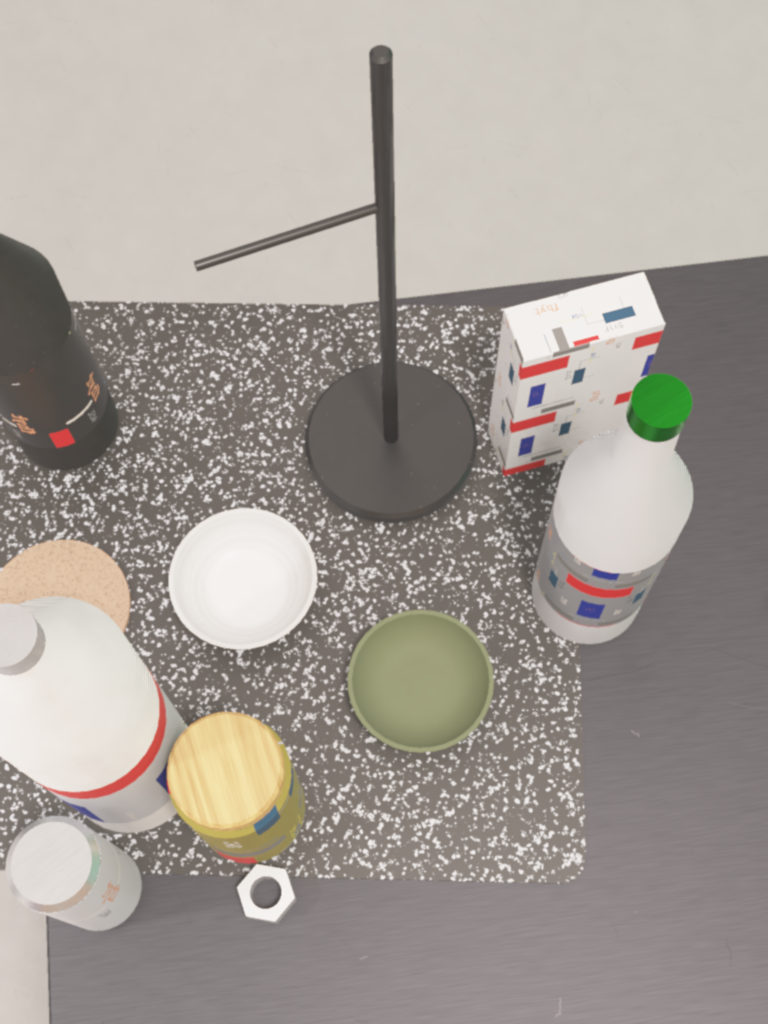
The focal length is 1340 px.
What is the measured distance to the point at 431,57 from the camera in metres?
2.14

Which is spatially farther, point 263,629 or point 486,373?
point 486,373

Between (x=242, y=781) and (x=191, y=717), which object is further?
(x=191, y=717)

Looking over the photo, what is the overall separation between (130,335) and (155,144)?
1.16m

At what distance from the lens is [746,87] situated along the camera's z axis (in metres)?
2.10

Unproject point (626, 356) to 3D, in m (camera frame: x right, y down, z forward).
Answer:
(0.153, -0.098, 0.846)

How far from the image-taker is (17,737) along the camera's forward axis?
0.66 meters

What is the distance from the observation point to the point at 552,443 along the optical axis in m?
0.94

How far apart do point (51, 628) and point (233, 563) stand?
1.020 feet

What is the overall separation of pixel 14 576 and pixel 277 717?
8.41 inches

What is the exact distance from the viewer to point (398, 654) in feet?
3.03

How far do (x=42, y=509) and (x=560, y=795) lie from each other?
0.42 metres

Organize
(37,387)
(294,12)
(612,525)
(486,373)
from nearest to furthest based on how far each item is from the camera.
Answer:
(612,525) < (37,387) < (486,373) < (294,12)

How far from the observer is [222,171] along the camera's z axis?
206.3 cm

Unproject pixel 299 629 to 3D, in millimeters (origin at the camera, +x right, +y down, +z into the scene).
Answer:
(-59, 82, 935)

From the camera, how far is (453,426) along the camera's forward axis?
97.5 centimetres

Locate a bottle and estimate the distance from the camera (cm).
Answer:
(85, 713), 66.0 cm

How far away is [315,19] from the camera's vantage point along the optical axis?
2.17 metres
